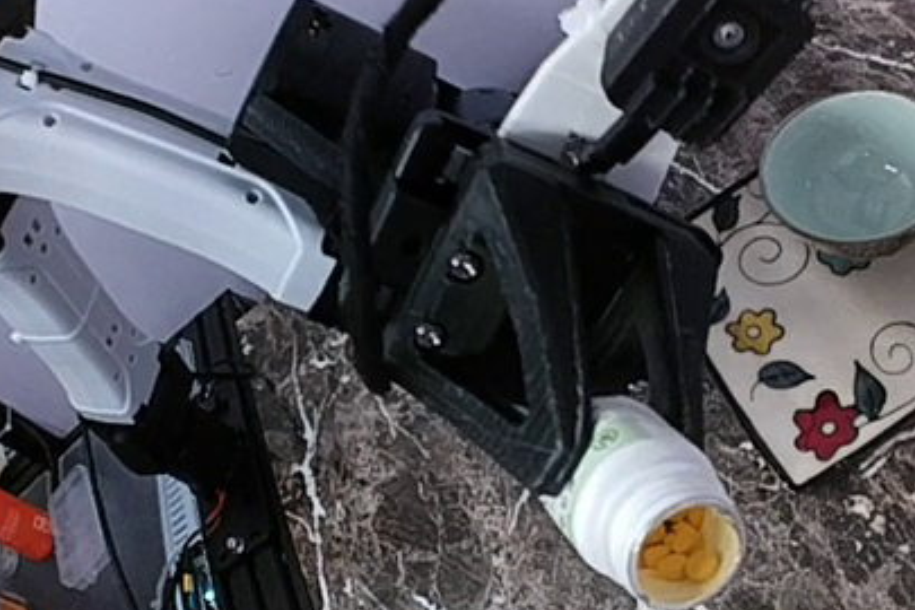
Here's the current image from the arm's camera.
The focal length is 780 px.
[request] Tearing strips off a print of this image starting at its top, which of the bottle seen at (645, 511) or the flowered tile seen at (825, 346) is torn away first?
A. the flowered tile B. the bottle
[reply] A. the flowered tile
[request] Using top-left origin pixel coordinates, which of the bottle seen at (645, 511) or the flowered tile seen at (825, 346) has the minimum vertical coordinate?
A. the flowered tile B. the bottle
[reply] A. the flowered tile
[request] Suppose the flowered tile seen at (825, 346) and the bottle seen at (645, 511) trade spots. Would the flowered tile seen at (825, 346) then be the one farther left in the image?
A. no B. yes
[reply] B. yes
[request] Tap the flowered tile seen at (825, 346) on its side farthest from the bottle seen at (645, 511). Does it scoot left or right as the camera sees it?
A. left B. right
[reply] A. left
[request] Imagine walking toward the camera from a point far beyond both objects along its line of sight. Which would you reach second, the flowered tile seen at (825, 346) or the bottle seen at (645, 511)?
A. the bottle B. the flowered tile
[reply] A. the bottle
[request] To bring the camera into contact with one of the bottle seen at (645, 511) or the flowered tile seen at (825, 346), which needs less travel?
A. the bottle B. the flowered tile
[reply] A. the bottle
